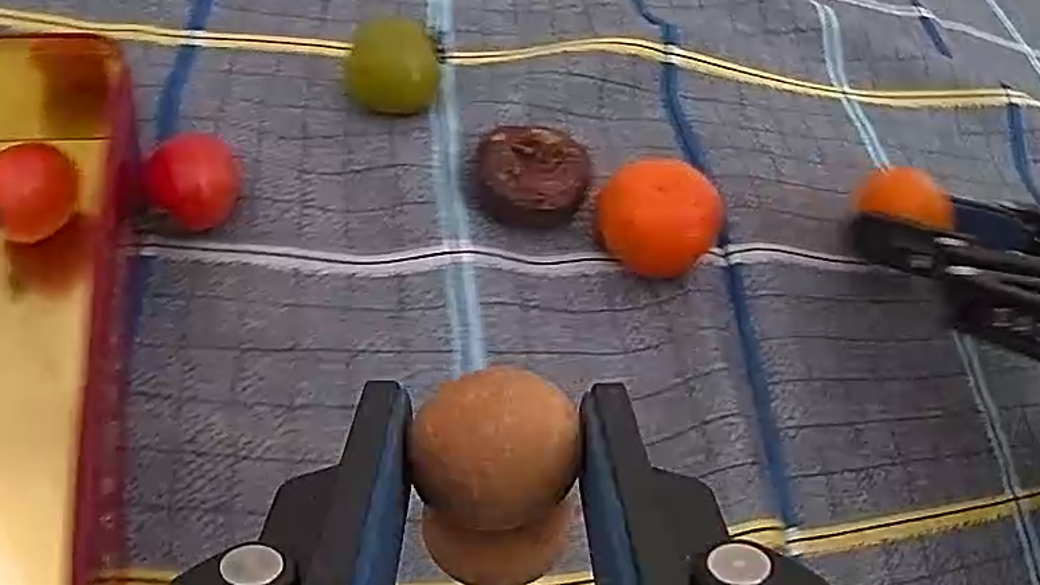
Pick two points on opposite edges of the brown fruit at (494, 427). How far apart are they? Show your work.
Actual size ≈ 2.2 cm
Endpoints: (494, 367), (494, 530)
Size in the image = 530 - 367 = 163 px
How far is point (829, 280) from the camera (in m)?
0.298
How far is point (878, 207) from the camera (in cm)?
28.8
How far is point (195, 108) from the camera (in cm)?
29.6
